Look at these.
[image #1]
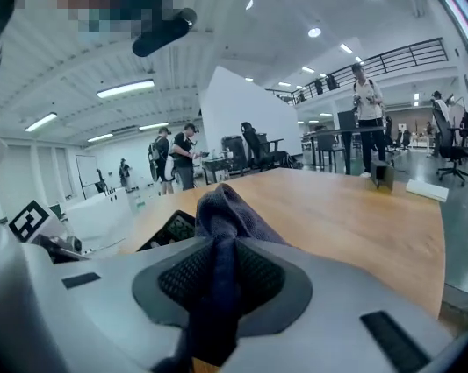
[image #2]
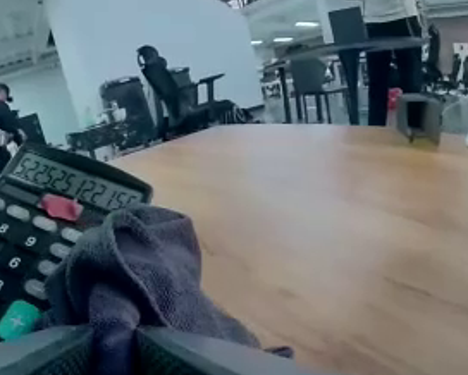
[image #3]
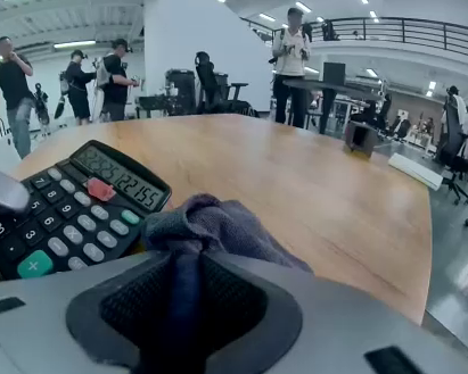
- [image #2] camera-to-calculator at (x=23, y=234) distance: 0.12 meters
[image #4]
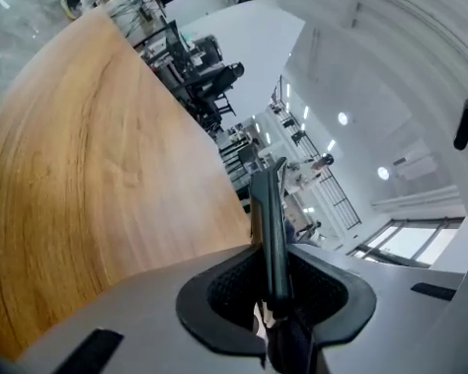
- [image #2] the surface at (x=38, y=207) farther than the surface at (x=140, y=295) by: 0.03 meters
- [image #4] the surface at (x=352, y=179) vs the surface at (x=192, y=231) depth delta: 4.97 meters
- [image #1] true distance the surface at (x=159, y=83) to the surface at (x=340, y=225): 3.80 meters
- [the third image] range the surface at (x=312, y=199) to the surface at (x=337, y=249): 0.09 meters
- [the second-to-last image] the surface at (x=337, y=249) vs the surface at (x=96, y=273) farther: the surface at (x=337, y=249)
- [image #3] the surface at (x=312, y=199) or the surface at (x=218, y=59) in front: the surface at (x=312, y=199)
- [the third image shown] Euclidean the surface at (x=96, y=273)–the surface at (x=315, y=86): 1.53 meters
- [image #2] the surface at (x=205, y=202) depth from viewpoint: 0.39 meters
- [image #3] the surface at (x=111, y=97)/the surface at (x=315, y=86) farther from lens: the surface at (x=111, y=97)
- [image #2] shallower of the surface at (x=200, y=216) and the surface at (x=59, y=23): the surface at (x=200, y=216)
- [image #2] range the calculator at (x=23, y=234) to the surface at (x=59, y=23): 3.61 meters
